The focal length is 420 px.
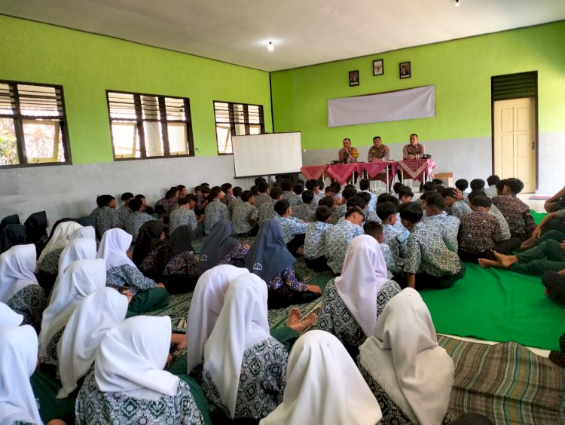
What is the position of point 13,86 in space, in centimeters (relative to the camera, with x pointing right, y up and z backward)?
(-380, 178, -596)

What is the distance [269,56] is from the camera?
9.28 meters

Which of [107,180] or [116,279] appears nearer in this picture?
[116,279]

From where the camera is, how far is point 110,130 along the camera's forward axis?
23.5 ft

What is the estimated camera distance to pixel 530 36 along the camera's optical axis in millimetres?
8172

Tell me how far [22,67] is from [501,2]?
731 centimetres

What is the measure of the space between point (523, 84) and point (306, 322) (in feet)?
26.9

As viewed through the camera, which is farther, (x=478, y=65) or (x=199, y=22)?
(x=478, y=65)

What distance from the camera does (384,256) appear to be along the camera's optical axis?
127 inches

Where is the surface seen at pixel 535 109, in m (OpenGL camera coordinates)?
(5.05, 2.05, -8.43)

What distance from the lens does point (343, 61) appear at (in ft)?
33.0

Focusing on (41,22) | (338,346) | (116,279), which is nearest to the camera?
(338,346)

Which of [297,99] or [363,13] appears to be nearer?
[363,13]

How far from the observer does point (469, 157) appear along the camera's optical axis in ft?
29.5

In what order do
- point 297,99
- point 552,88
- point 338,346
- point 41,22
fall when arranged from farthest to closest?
point 297,99, point 552,88, point 41,22, point 338,346

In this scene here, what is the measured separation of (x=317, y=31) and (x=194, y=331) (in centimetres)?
697

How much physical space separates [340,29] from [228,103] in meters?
3.20

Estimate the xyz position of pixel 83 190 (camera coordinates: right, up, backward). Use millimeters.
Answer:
(-3197, 357, -6773)

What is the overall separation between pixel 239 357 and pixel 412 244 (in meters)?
1.99

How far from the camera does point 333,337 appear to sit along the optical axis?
50.0 inches

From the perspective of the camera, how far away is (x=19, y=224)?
4.78 metres

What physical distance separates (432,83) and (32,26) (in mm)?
7535

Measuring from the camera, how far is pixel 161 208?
6703 millimetres
